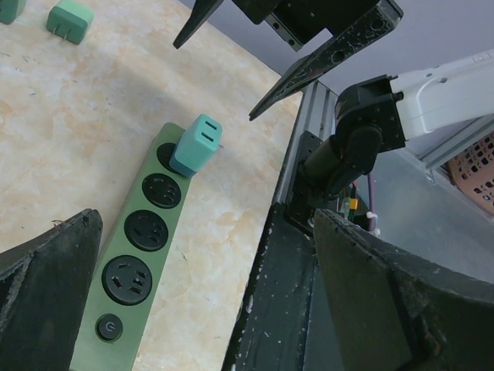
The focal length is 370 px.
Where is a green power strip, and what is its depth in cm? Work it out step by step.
Pixel: (131, 259)
Opposite edges: (106, 243), (165, 261)
Span in the image = √((165 - 106)² + (261 - 243)²) = 62 px
Physical span ≈ 4.7 cm
Distance = focal length × physical span / span in the image = 370 × 4.7 / 62 = 28.0 cm
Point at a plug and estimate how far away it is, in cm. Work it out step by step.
Pixel: (68, 17)
Opposite edges: (61, 36), (78, 3)
Span in the image = √((78 - 61)² + (36 - 3)²) = 37 px
Physical span ≈ 4.5 cm
Distance = focal length × physical span / span in the image = 370 × 4.5 / 37 = 45.0 cm
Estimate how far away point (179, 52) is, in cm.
54.2
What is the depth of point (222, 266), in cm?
34.3
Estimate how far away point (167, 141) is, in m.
0.365
